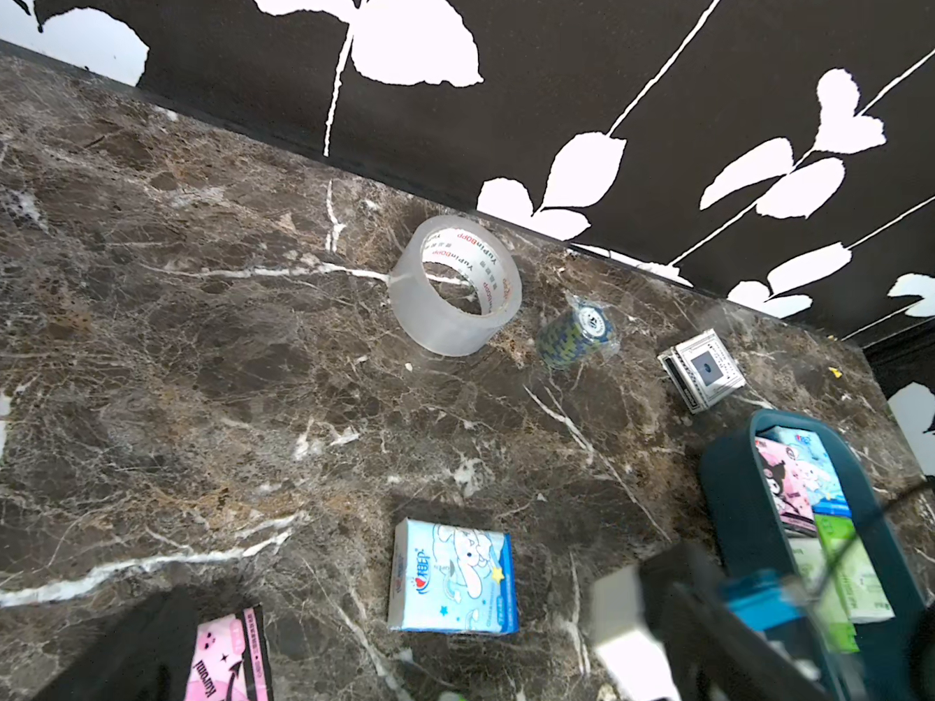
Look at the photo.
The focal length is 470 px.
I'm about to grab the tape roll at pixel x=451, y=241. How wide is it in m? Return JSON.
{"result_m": 0.092}
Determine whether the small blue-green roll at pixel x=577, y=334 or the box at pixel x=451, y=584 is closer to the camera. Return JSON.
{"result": "box"}
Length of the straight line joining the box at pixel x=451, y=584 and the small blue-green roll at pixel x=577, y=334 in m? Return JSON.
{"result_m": 0.209}
